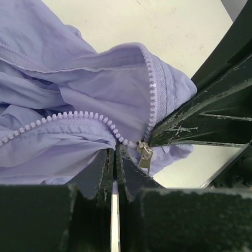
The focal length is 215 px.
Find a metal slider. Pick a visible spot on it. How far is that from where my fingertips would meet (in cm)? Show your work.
Where the fingertips would meet: at (115, 149), depth ~ 14.9 cm
Metal slider: at (145, 154), depth ~ 13.6 cm
Forward = object depth - fingertip depth = 13.6 - 14.9 = -1.3 cm
Right of the fingertips ~ 1.9 cm
Down from the fingertips ~ 0.2 cm
Distance = sqrt(forward**2 + right**2 + down**2) = sqrt((-1.3)**2 + 1.9**2 + 0.2**2) = 2.3 cm
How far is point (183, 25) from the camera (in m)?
0.523
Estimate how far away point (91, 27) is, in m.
0.417
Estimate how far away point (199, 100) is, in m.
0.127
